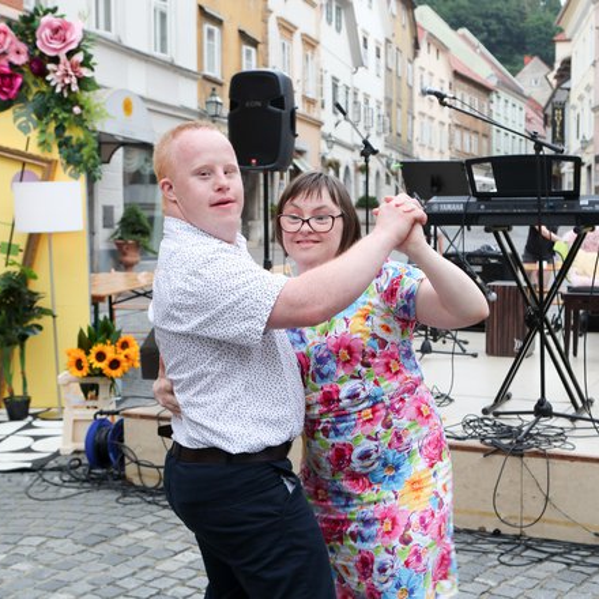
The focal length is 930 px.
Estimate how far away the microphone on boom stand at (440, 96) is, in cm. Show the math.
Opposite edges: (427, 88), (454, 99)
Actual span ≈ 12.3 cm
Span in pixels = sqrt((454 - 427)^2 + (99 - 88)^2) = 29 px
Depth = focal length * actual span / span in pixels = 930 * 12.3 / 29 = 394.4 cm
